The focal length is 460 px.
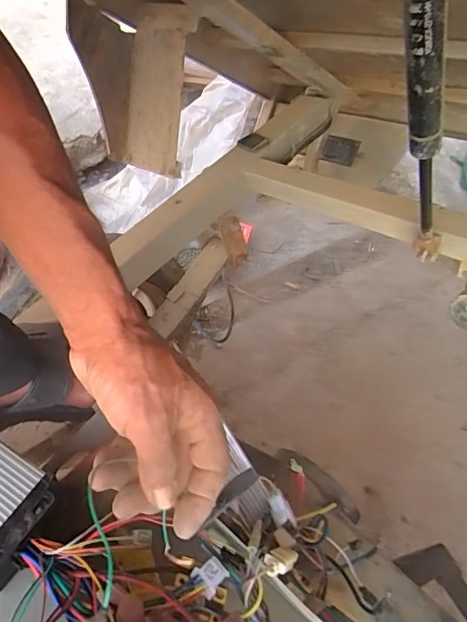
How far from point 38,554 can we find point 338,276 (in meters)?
1.08

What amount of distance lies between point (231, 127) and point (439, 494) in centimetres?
97.5

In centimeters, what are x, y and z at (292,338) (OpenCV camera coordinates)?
(12.8, 5.9, 112.6)

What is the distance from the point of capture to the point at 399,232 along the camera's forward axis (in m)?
0.57

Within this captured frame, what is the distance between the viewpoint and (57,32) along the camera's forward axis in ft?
1.86

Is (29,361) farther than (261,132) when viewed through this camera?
No

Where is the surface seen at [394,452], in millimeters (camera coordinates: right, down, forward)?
(309, 279, 1008)

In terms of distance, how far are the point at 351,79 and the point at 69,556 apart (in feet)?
2.68

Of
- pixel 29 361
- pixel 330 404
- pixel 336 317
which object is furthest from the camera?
pixel 336 317

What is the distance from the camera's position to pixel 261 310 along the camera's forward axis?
1.17m

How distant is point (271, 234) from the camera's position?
1.31 metres

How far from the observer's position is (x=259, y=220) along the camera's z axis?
136.2 centimetres

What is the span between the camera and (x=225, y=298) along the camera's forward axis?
1.15 meters

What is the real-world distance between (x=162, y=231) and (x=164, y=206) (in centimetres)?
5.5

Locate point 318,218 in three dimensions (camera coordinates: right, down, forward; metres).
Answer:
(0.231, -0.272, 1.362)

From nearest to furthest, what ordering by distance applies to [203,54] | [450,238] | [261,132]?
1. [450,238]
2. [261,132]
3. [203,54]

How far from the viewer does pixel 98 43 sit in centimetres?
60.9

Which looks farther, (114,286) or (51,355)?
(51,355)

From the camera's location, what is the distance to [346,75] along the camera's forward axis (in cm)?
80.8

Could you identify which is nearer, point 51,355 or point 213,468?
point 213,468

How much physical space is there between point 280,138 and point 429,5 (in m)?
0.44

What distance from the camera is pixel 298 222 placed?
4.376ft

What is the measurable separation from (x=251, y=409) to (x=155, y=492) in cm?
73.6
